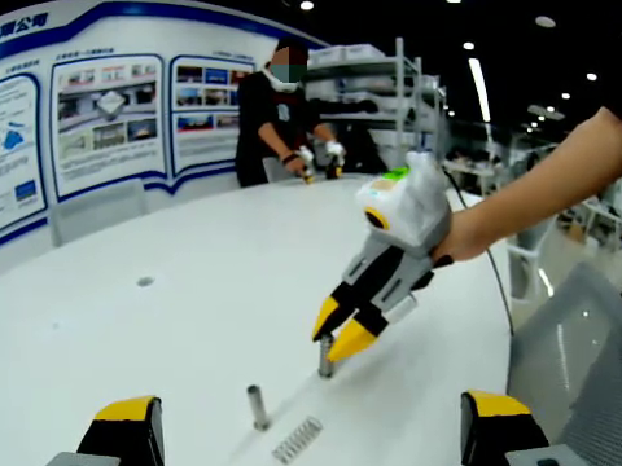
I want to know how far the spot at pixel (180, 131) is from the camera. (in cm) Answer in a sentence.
The depth at the spot at pixel (180, 131) is 207.2 centimeters.
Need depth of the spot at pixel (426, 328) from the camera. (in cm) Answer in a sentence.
From the lens, the spot at pixel (426, 328) is about 35.1 centimeters away.
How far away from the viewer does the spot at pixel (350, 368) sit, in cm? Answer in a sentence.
The z-distance from the camera to the spot at pixel (350, 368) is 28.6 centimeters.
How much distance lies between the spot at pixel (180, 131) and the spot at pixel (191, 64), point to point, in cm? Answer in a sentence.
distance from the spot at pixel (180, 131) to the spot at pixel (191, 64) is roughly 65.2 centimeters
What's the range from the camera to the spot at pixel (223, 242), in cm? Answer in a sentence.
The depth at the spot at pixel (223, 242) is 65.2 centimeters.
